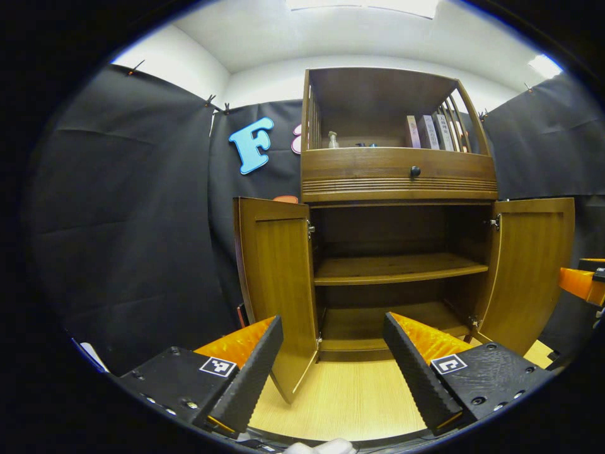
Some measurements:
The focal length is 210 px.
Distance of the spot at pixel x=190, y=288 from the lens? The spot at pixel x=190, y=288 is at a depth of 76.2 cm.
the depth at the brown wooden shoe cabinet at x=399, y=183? The depth of the brown wooden shoe cabinet at x=399, y=183 is 41.7 cm.
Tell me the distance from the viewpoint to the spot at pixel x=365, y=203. From the lens, the spot at pixel x=365, y=203 is about 43.8 cm away.
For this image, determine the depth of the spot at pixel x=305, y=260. The camera sees the spot at pixel x=305, y=260 at a depth of 45.0 cm.
